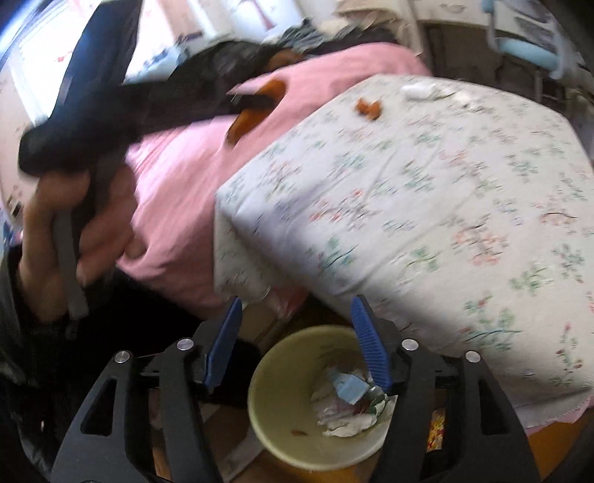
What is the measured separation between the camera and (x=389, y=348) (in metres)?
0.07

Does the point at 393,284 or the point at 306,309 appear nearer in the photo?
the point at 393,284

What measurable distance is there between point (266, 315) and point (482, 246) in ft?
1.53

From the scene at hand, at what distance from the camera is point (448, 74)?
0.86 metres

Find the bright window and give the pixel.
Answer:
[33,56]

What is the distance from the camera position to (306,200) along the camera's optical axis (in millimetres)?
218

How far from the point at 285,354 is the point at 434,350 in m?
0.24

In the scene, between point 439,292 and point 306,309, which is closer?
point 439,292

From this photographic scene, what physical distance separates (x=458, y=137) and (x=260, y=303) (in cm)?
40.0

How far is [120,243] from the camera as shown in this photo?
11.8 cm

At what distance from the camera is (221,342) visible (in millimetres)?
81

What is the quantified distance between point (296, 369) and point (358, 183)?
33.6cm

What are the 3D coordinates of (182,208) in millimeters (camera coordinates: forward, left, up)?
(308, 167, 50)

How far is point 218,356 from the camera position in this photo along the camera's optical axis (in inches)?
3.00

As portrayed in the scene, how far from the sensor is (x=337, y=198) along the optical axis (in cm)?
20.5

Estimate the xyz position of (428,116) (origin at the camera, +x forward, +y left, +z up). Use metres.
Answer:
(0.255, -0.194, 0.183)

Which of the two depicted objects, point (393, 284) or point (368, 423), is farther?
point (368, 423)

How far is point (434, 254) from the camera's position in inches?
5.39
